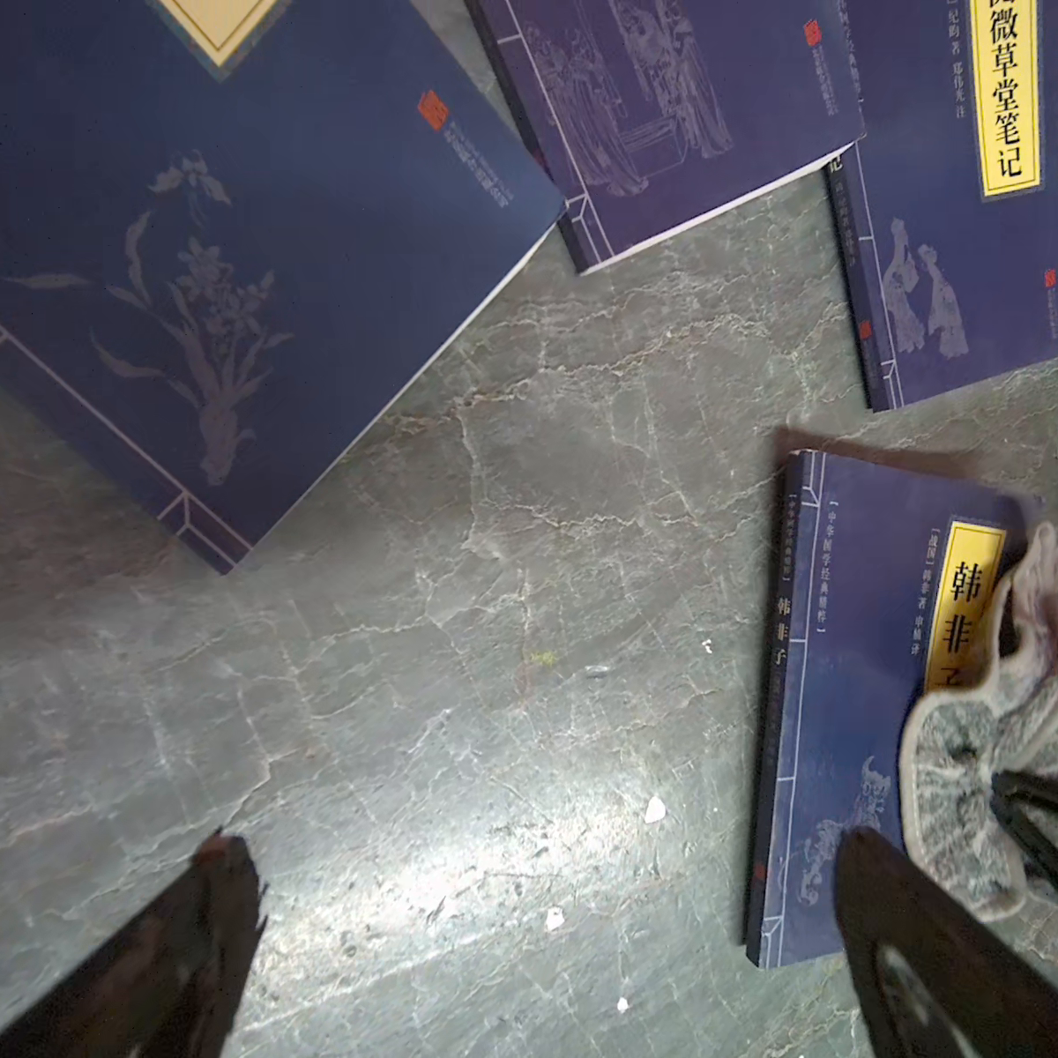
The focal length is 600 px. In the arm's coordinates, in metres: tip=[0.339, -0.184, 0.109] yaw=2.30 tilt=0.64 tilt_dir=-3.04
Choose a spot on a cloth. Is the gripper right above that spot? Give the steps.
Cloth: pixel (979, 769)
Going straight down, the gripper lands at: (420, 711)
Gap right in the picture ≈ 0.240 m
Gap up in the picture ≈ -0.044 m
Picture right, in the arm's axes = (cos(yaw), sin(yaw)) = (cos(2.30), sin(2.30)) = (-0.666, 0.746)
Picture up, in the arm's axes = (-sin(yaw), cos(yaw)) = (-0.746, -0.666)
Move = gap right * picture right + gap up * picture up = 0.240 * (-0.666, 0.746) + (-0.044) * (-0.746, -0.666) = (-0.127, 0.208) m
Goal = tip + move = (0.339, -0.184) + (-0.127, 0.208) = (0.212, 0.024) m
Length of the move = sqrt((-0.127)^2 + 0.208^2) = 0.244 m
Lined up (within 0.02 m)? 0.244 >= 0.02, so no
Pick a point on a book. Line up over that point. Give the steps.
Book: pixel (854, 695)
Going straight down, the gripper lands at: (420, 711)
Gap right in the picture ≈ 0.176 m
Gap up in the picture ≈ -0.010 m, ignoring height (the point only appears above the landing spot because of the viewpoint)
Picture right, in the arm's axes = (cos(yaw), sin(yaw)) = (cos(2.30), sin(2.30)) = (-0.666, 0.746)
Picture up, in the arm's axes = (-sin(yaw), cos(yaw)) = (-0.746, -0.666)
Move = gap right * picture right + gap up * picture up = 0.176 * (-0.666, 0.746) + (-0.010) * (-0.746, -0.666) = (-0.110, 0.138) m
Goal = tip + move = (0.339, -0.184) + (-0.110, 0.138) = (0.229, -0.046) m
Length of the move = sqrt((-0.110)^2 + 0.138^2) = 0.176 m
Already lined up (within 0.02 m)? 0.176 >= 0.02, so no
